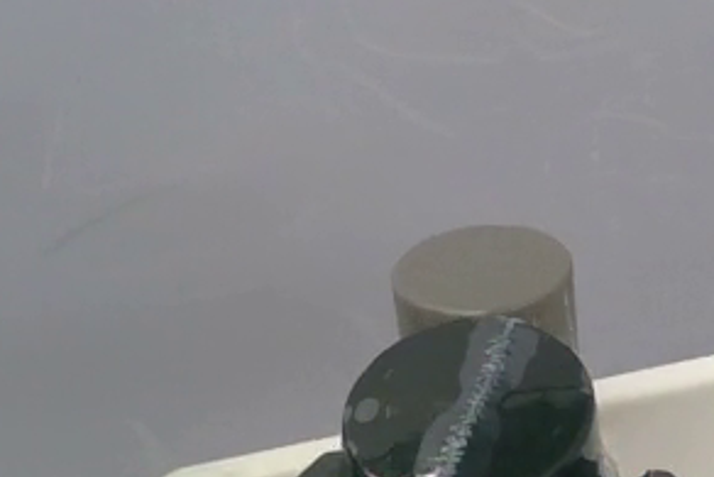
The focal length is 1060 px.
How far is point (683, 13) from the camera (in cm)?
44.3
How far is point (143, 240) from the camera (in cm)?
45.1
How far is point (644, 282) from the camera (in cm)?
51.3
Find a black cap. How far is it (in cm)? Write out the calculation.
Pixel: (468, 412)
Edges: (359, 476), (597, 449)
Span in pixels = √((597 − 359)² + (476 − 449)²) = 240 px
Real span ≈ 2.6 cm
Depth = focal length × real span / span in pixels = 1060 × 2.6 / 240 = 11.5 cm
